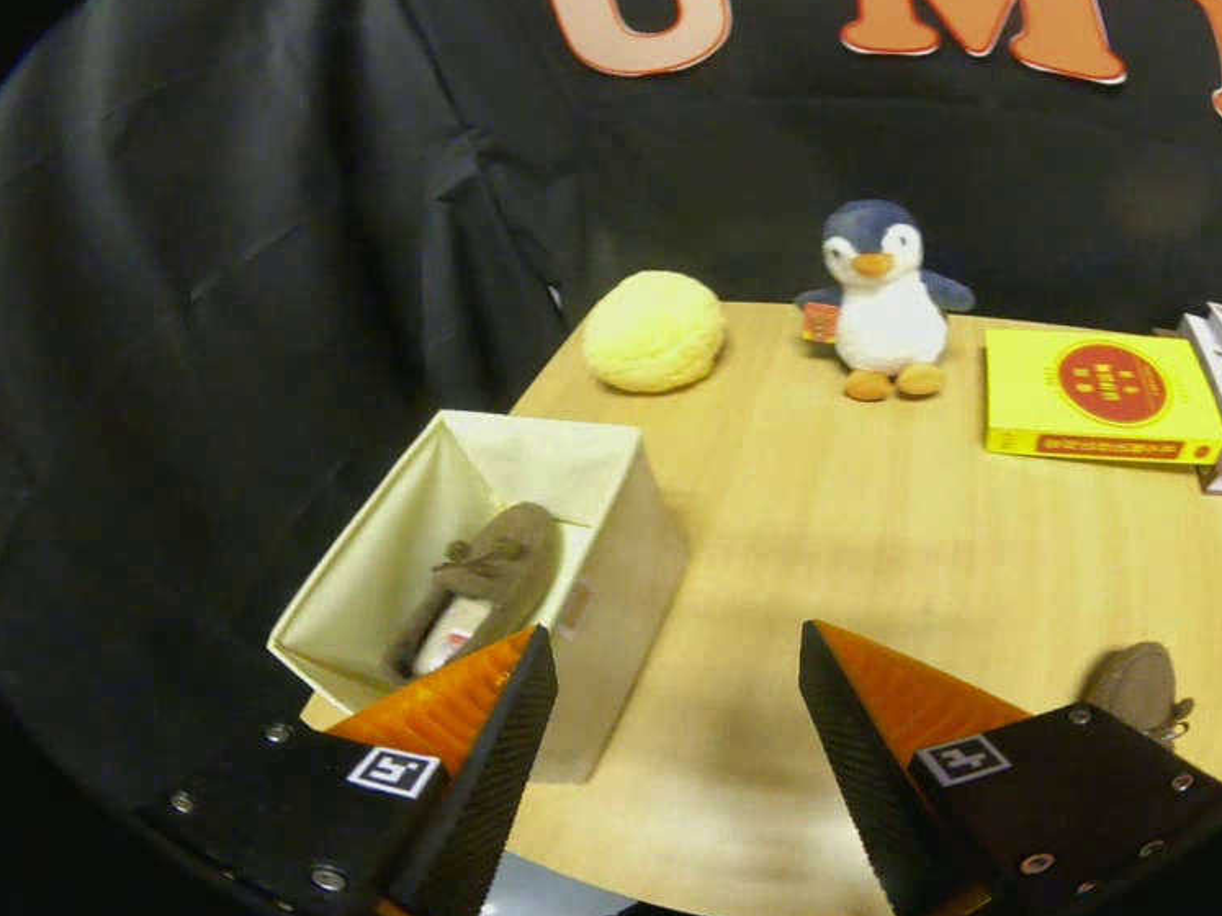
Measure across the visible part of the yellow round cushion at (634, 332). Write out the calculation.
Actual span ≈ 16.0 cm
Edges: (584, 332), (725, 332)
Span in pixels = 725 − 584 = 141 px
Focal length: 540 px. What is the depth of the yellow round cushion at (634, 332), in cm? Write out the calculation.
Distance from the camera = focal length × actual span ÷ span in pixels = 540 × 16.0 ÷ 141 = 61.3 cm
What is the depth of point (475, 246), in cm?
97.4
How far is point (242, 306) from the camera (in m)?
0.593
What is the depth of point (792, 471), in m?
0.504
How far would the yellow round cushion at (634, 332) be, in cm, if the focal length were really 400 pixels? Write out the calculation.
Distance from the camera = focal length × actual span ÷ span in pixels = 400 × 16.0 ÷ 141 = 45.4 cm
